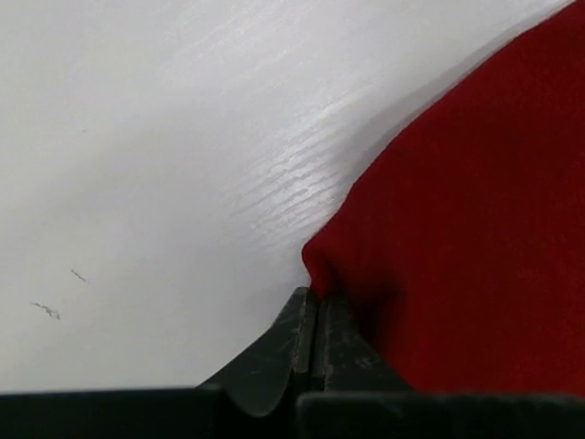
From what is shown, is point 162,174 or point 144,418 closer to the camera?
point 144,418

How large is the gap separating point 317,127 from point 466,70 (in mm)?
43

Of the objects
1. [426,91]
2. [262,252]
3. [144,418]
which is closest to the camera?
[144,418]

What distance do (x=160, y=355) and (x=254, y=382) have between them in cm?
10.6

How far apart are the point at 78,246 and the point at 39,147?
3.3cm

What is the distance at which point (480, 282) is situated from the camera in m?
0.143

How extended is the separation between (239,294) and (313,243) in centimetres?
3.1

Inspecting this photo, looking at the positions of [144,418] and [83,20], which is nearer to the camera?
[144,418]

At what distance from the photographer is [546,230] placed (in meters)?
0.134

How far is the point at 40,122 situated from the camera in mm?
164

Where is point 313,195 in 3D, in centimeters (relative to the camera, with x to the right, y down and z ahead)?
(0.6, -0.7, 14.9)

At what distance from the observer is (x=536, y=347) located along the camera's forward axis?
144mm

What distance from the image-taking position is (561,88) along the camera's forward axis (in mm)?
123

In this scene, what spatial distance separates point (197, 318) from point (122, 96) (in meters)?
0.072

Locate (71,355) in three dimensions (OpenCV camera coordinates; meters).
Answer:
(-0.077, 0.048, 0.185)

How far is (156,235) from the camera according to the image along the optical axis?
0.165 metres

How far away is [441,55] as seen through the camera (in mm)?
131

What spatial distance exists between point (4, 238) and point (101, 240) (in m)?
0.036

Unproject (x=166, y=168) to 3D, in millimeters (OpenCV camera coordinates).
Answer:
(-37, -15, 158)

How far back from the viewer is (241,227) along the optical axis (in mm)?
157

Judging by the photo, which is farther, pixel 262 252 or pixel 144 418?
pixel 262 252

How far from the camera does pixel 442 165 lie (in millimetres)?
135

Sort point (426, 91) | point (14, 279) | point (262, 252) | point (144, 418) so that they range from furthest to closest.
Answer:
point (14, 279) > point (262, 252) > point (426, 91) > point (144, 418)
